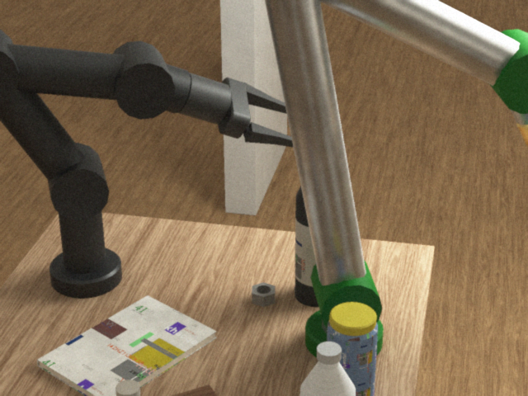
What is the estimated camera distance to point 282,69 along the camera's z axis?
1.427 meters

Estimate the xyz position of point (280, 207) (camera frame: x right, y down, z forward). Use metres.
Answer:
(0.053, 0.031, 3.526)

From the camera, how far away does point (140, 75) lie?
1.618 m

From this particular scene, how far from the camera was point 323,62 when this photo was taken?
1.420 meters

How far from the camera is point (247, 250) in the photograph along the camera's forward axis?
75.75 inches

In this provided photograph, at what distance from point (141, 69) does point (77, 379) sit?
1.547 ft

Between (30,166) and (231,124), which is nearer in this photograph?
(231,124)

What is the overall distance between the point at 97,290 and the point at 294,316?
1.087 ft

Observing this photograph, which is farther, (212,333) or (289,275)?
(289,275)

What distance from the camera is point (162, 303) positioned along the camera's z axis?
175.3 centimetres

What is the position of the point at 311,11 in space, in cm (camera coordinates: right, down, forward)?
(6.1, -24.0, 137.9)

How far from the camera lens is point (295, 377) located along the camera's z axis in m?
1.601

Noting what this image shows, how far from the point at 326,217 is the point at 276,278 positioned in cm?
34.4

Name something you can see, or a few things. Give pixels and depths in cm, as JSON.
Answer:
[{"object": "book", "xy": [127, 348], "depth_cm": 164.5}]

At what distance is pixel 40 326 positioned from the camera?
1.720 meters

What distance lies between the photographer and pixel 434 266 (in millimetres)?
3199

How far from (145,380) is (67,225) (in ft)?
1.038

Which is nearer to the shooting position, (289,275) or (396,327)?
(396,327)
